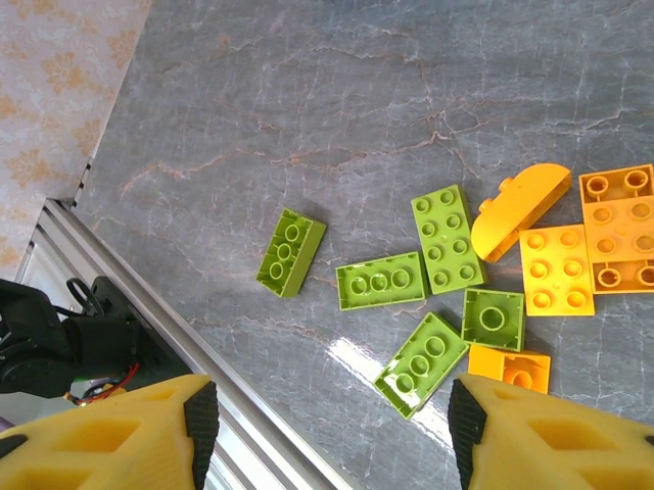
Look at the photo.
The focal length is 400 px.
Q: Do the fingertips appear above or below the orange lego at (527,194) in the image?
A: below
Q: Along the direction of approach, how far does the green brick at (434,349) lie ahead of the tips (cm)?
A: 12.8 centimetres
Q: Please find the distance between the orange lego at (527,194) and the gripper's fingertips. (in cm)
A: 17.1 centimetres
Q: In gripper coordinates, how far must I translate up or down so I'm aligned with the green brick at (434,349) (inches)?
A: 3.9 inches down
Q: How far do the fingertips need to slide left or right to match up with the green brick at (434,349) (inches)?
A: 2.6 inches right
